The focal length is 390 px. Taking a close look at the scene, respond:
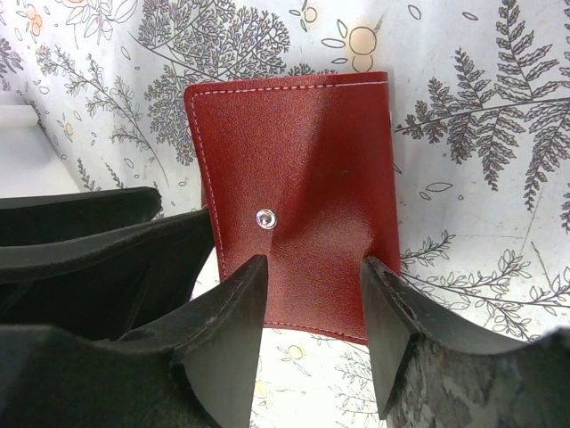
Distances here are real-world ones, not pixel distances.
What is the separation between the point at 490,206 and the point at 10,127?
0.277m

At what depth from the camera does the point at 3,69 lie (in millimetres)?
283

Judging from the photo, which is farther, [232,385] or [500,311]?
[500,311]

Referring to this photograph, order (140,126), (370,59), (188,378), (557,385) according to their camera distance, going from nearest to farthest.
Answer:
1. (557,385)
2. (188,378)
3. (370,59)
4. (140,126)

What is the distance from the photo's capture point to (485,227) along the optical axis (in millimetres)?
130

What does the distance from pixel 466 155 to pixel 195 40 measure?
0.432ft

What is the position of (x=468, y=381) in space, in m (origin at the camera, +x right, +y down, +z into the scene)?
(0.023, 0.021, 0.047)

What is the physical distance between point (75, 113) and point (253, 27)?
145mm

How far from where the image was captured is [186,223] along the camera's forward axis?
6.17 inches

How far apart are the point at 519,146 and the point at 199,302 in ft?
0.358

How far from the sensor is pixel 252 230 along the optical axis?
0.159 m

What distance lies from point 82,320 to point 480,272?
138mm

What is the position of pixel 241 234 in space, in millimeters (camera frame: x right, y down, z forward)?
(-18, 9, 162)

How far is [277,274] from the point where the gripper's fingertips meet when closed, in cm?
2.2

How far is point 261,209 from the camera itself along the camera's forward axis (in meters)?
0.154

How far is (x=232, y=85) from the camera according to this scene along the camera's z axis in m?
0.136

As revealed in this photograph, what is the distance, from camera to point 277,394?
0.209 metres

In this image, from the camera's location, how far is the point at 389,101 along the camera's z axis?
139 millimetres

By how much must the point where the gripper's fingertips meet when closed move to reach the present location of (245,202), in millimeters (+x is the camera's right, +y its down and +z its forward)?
(-27, -24, 6)

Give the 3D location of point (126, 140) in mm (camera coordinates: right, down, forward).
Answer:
(-90, -42, 227)

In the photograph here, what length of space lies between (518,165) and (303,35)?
9.4 centimetres

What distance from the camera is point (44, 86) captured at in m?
0.260

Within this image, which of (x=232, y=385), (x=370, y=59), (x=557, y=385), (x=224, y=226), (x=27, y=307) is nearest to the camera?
(x=557, y=385)

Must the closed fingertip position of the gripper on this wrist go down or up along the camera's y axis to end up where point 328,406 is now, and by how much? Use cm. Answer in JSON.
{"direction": "down", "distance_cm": 7.7}

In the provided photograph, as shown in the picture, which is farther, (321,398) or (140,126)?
(140,126)

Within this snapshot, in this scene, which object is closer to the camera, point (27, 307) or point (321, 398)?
point (27, 307)

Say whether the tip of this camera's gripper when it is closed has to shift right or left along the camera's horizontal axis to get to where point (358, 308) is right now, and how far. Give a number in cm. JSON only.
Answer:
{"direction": "right", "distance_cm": 1.9}
